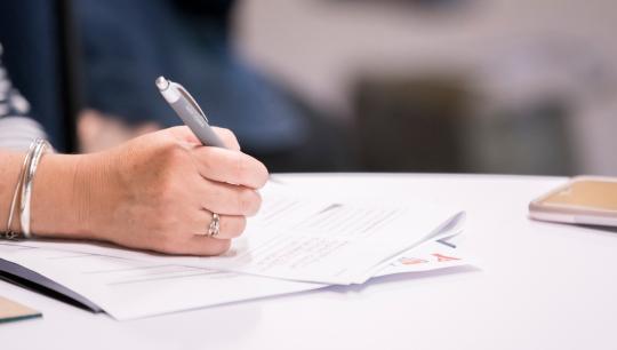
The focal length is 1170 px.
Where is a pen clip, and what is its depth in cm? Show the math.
Pixel: (191, 100)
Endpoints: (175, 82), (209, 121)
Size in pixels = √((209 - 175)² + (121 - 82)²) = 52 px
True size ≈ 3.3 cm
Depth = focal length × true size / size in pixels = 1170 × 3.3 / 52 = 74.2 cm
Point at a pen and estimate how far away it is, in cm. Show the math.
Pixel: (189, 111)
Endpoints: (159, 77), (223, 148)
Size in pixels = √((223 - 159)² + (148 - 77)²) = 96 px
True size ≈ 6.1 cm
Depth = focal length × true size / size in pixels = 1170 × 6.1 / 96 = 74.3 cm
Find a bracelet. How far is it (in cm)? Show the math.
Pixel: (29, 183)
Endpoints: (23, 235), (38, 138)
Size in pixels = √((38 - 23)² + (235 - 138)²) = 98 px
True size ≈ 7.0 cm
Depth = focal length × true size / size in pixels = 1170 × 7.0 / 98 = 83.6 cm
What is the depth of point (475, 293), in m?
0.745
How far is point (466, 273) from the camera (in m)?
0.785
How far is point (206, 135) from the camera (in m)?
0.785
